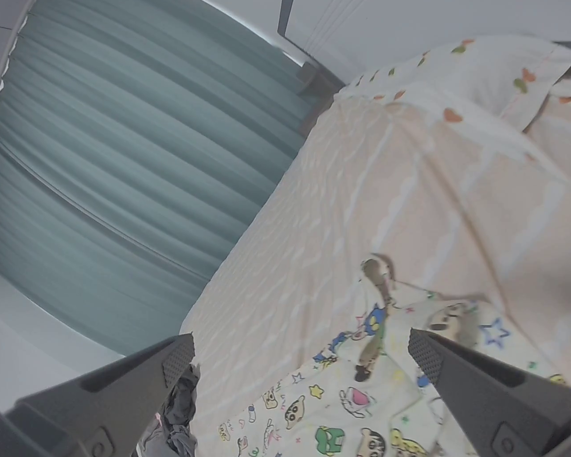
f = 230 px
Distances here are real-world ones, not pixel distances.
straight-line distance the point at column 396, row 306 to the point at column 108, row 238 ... 2.0 m.
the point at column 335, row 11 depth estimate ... 0.5 m.
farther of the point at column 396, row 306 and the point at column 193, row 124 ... The point at column 193, row 124.
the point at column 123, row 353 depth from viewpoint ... 2.1 m.
